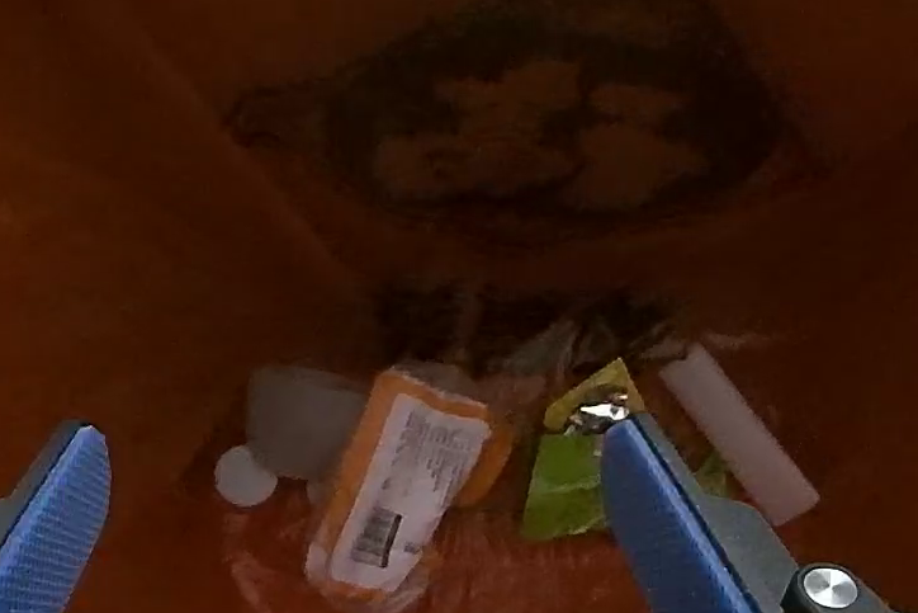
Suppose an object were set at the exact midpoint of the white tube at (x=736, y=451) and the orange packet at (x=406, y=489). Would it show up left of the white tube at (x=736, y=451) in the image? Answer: yes
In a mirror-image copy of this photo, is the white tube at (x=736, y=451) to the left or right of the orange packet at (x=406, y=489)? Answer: left
